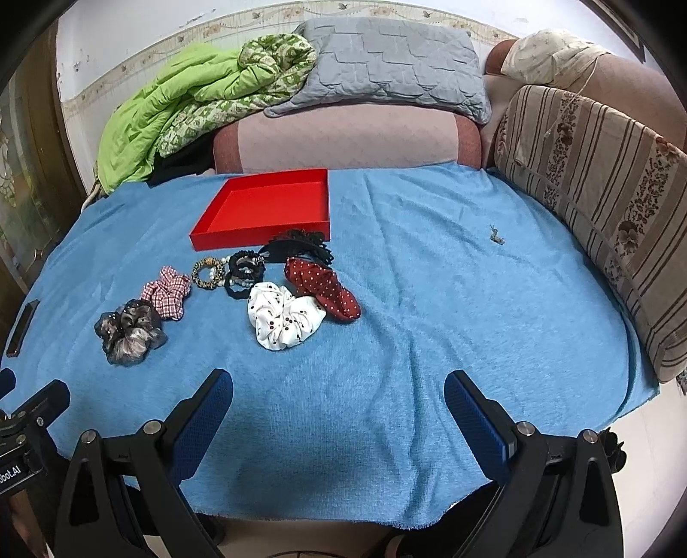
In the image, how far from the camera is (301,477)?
0.182 metres

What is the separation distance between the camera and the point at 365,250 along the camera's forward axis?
39.0cm

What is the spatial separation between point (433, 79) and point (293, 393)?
2.704 feet

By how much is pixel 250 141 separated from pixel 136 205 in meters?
0.368

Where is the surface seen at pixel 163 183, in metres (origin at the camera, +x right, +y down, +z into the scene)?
(-0.534, -0.342, 0.618)

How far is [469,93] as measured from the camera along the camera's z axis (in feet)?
1.749

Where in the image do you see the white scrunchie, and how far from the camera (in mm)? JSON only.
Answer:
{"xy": [284, 320], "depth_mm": 249}

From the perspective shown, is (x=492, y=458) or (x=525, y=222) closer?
(x=492, y=458)

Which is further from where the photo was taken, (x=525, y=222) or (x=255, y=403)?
(x=525, y=222)

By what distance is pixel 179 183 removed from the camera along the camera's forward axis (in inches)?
24.12

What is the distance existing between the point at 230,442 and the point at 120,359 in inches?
6.83

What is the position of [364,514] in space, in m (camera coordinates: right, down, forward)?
(0.021, 0.180, 0.163)

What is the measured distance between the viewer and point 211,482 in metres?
0.172

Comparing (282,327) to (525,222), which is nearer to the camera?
(282,327)

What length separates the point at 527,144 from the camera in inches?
18.41

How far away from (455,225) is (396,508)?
0.429 m

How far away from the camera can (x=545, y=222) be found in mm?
443

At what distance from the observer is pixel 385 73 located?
1.705ft
